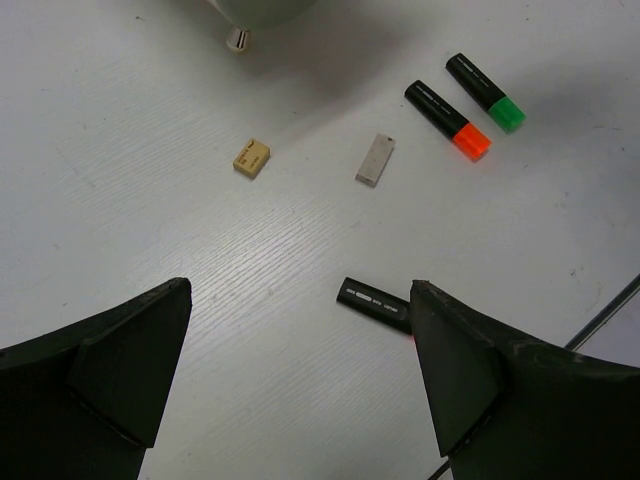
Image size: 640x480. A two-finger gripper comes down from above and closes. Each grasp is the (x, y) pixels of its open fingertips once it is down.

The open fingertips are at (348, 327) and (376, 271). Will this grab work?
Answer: Yes

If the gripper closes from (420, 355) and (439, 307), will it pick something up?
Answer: No

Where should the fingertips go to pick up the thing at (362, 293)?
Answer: [[365, 329], [385, 281]]

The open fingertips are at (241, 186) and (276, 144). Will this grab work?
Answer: Yes

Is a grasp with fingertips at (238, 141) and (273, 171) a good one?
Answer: Yes

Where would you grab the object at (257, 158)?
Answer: [[233, 148], [271, 172]]

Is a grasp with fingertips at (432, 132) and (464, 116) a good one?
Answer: Yes

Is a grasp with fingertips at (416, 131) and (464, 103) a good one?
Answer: Yes

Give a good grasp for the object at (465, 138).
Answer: [[423, 136], [459, 101]]

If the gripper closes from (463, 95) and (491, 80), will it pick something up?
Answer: Yes

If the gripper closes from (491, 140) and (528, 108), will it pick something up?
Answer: No

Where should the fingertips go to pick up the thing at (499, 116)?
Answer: [[458, 98], [496, 77]]

